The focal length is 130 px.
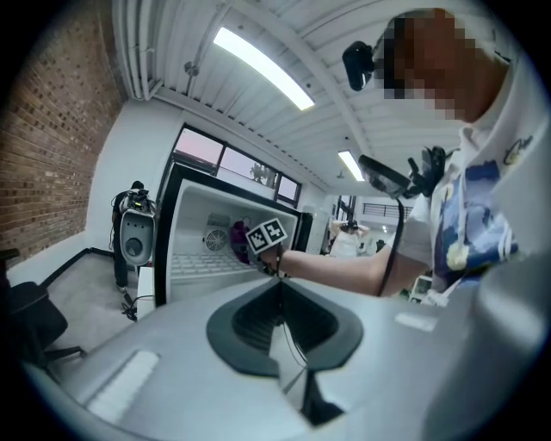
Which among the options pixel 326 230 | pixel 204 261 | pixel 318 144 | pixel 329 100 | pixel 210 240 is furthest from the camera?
pixel 326 230

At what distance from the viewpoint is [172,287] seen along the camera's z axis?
24.2 cm

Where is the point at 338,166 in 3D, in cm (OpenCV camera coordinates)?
(146.1, -115.2, 273.4)

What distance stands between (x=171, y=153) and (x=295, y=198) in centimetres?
312.6

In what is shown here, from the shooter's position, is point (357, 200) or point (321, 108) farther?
point (357, 200)

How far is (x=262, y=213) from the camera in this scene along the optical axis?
1.651 feet

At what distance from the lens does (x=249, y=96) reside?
54.59 inches

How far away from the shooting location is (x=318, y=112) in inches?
56.62

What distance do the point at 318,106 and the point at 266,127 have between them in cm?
101.2

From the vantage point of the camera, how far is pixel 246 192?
26.2 centimetres

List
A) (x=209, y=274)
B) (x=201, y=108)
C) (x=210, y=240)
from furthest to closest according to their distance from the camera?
(x=201, y=108), (x=210, y=240), (x=209, y=274)

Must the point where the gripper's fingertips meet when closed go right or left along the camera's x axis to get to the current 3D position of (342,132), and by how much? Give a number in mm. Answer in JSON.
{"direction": "right", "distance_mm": 1016}

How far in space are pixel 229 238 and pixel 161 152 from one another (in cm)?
215.7

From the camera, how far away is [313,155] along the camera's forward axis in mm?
2602

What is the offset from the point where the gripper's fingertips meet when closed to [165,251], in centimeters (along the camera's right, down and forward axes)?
(-18.3, 0.2, 5.7)

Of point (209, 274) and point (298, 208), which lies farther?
point (298, 208)

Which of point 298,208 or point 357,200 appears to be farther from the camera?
point 357,200

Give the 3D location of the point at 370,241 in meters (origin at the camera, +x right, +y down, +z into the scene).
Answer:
(3.630, 0.967, 4.288)

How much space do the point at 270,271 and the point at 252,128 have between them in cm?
252.6

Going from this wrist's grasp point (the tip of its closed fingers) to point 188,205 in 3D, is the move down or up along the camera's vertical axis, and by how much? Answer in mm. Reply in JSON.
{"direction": "up", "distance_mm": 85}

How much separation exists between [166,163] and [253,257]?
88.80 inches

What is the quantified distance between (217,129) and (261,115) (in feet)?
2.660

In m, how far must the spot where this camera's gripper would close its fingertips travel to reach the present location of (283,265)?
0.241

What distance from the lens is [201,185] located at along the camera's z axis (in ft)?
0.638

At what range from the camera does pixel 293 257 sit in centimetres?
32.7

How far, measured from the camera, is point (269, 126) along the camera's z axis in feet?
6.492

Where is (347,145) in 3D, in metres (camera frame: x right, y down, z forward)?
(1.257, -1.235, 1.950)
